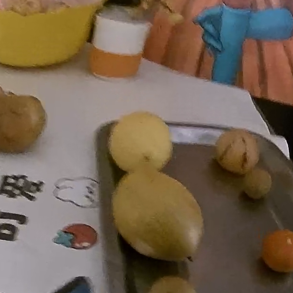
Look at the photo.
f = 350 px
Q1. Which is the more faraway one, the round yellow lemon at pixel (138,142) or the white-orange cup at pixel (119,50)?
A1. white-orange cup

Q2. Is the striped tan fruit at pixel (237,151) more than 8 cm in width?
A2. no

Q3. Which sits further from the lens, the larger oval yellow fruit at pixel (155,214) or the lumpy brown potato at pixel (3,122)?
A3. lumpy brown potato

